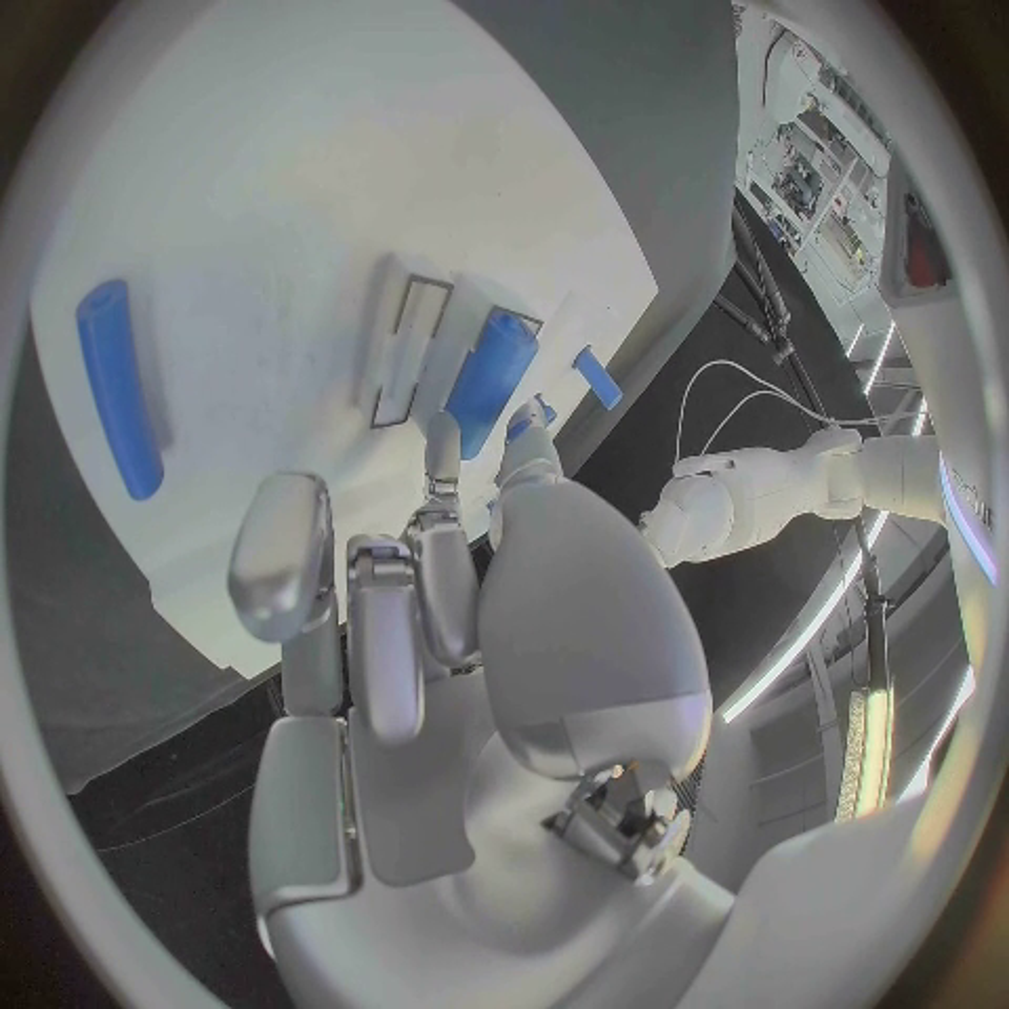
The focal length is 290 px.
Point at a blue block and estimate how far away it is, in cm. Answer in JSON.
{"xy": [486, 373], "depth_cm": 11.7}
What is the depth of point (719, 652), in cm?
80.0
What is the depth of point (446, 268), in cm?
9.3
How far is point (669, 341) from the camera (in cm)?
44.3
